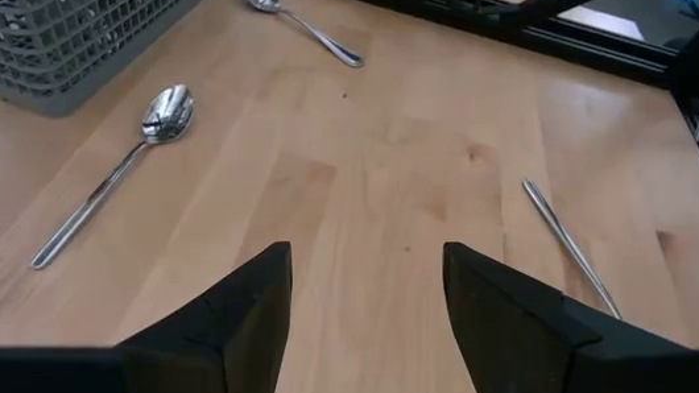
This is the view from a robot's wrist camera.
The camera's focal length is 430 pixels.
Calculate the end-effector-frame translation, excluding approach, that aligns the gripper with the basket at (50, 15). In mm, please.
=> 201 left; 69 up
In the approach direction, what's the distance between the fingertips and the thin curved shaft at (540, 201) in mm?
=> 249
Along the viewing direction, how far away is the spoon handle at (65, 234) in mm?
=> 274
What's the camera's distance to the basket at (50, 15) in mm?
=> 287
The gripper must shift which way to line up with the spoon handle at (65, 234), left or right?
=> left
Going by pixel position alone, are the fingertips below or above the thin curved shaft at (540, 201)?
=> below
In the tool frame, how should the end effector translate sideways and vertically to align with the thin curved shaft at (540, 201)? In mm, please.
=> 171 right; 80 down
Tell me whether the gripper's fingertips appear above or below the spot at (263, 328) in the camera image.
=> above
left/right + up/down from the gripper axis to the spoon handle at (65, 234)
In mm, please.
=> 182 left; 65 down
